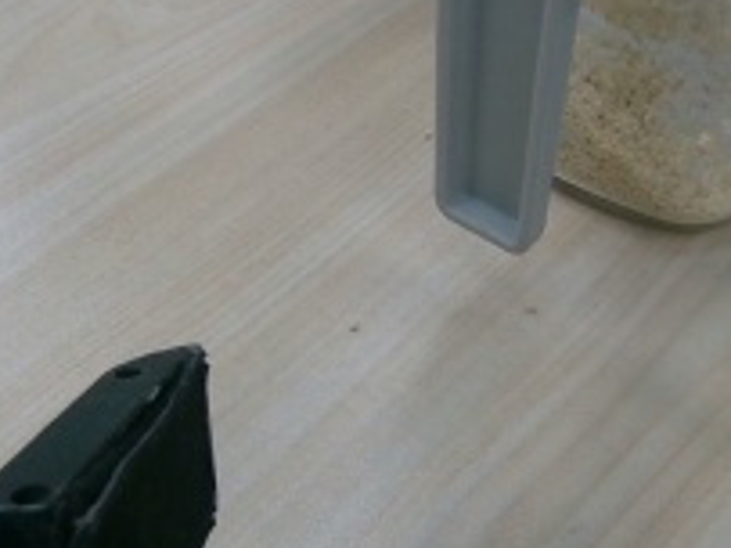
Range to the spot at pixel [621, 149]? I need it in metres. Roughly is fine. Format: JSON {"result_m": 0.16}
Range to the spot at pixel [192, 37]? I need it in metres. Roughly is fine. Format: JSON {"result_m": 0.24}
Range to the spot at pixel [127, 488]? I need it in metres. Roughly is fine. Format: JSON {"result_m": 0.07}
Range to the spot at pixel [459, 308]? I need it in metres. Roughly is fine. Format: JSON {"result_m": 0.17}
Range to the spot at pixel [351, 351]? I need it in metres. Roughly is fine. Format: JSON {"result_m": 0.17}
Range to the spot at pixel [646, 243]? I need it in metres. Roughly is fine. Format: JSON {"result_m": 0.17}
